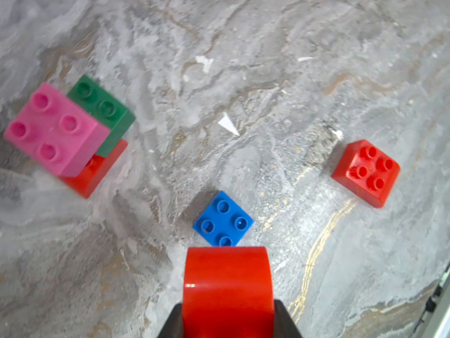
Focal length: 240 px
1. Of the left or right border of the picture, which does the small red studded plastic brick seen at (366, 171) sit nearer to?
right
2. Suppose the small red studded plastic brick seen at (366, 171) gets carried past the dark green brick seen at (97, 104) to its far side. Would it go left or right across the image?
left
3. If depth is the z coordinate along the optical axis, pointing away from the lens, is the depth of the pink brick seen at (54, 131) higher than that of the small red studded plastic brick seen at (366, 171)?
no
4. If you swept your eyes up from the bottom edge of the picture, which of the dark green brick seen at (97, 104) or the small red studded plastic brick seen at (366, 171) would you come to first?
the small red studded plastic brick
